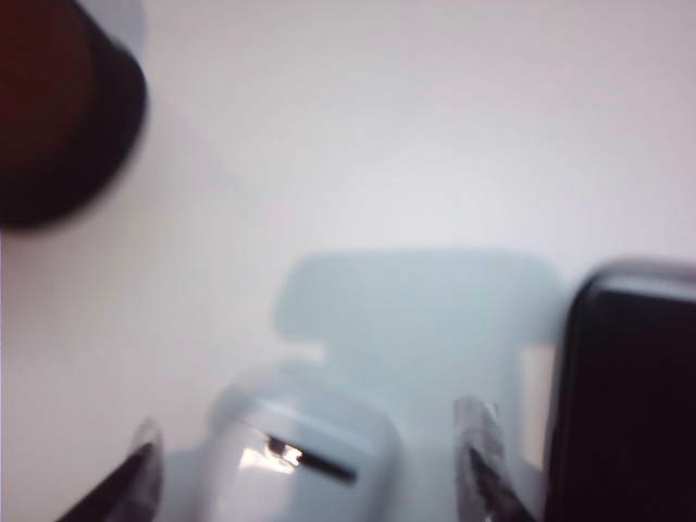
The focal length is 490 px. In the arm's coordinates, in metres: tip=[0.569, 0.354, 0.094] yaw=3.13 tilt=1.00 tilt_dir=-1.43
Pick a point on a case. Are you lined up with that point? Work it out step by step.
Case: at (306, 445)
Where the gripper would land if lowered vertically: (348, 460)
Offset right in the picture ≈ -0.011 m
Offset up in the picture ≈ 0.003 m
Picture right, in the arm's axes = (cos(yaw), sin(yaw)) = (cos(3.13), sin(3.13)) = (-1.000, 0.012)
Picture up, in the arm's axes = (-sin(yaw), cos(yaw)) = (-0.012, -1.000)
Move = offset right · picture right + offset up · picture up = -0.011 · (-1.000, 0.012) + 0.003 · (-0.012, -1.000) = (0.011, -0.003) m
Target = tip + move = (0.569, 0.354) + (0.011, -0.003) = (0.580, 0.351) m
Distance to move = √(0.011² + (-0.003)²) = 0.011 m
Lined up (within 0.02 m)? 0.011 < 0.02, so yes
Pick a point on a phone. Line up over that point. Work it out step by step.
Phone: at (630, 402)
Where the gripper would land if lowered vertically: (348, 460)
Offset right in the picture ≈ 0.068 m
Offset up in the picture ≈ 0.013 m
Picture right, in the arm's axes = (cos(yaw), sin(yaw)) = (cos(3.13), sin(3.13)) = (-1.000, 0.012)
Picture up, in the arm's axes = (-sin(yaw), cos(yaw)) = (-0.012, -1.000)
Move = offset right · picture right + offset up · picture up = 0.068 · (-1.000, 0.012) + 0.013 · (-0.012, -1.000) = (-0.068, -0.012) m
Target = tip + move = (0.569, 0.354) + (-0.068, -0.012) = (0.501, 0.342) m
Distance to move = √((-0.068)² + (-0.012)²) = 0.069 m
Lined up before the move (within 0.02 m)? 0.069 ≥ 0.02, so no
